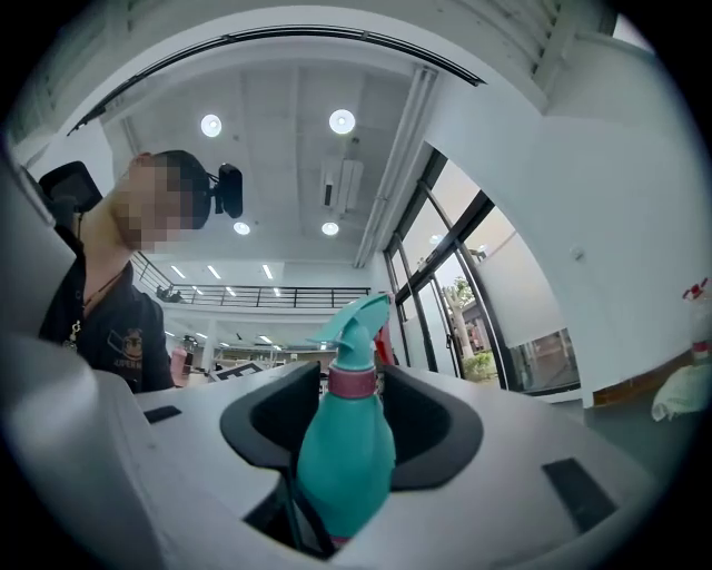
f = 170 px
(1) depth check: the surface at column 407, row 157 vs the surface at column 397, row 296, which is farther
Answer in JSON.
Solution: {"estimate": "surface at column 397, row 296"}
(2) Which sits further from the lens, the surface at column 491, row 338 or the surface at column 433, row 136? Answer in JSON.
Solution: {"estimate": "surface at column 433, row 136"}
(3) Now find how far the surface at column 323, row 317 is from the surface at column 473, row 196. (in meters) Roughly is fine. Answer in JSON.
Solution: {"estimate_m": 4.2}
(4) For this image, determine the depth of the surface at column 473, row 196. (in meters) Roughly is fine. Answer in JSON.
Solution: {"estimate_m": 2.0}
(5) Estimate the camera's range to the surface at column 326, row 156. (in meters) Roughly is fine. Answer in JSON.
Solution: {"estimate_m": 3.2}
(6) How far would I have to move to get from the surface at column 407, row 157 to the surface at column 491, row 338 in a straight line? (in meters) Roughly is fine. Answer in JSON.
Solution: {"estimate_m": 3.5}
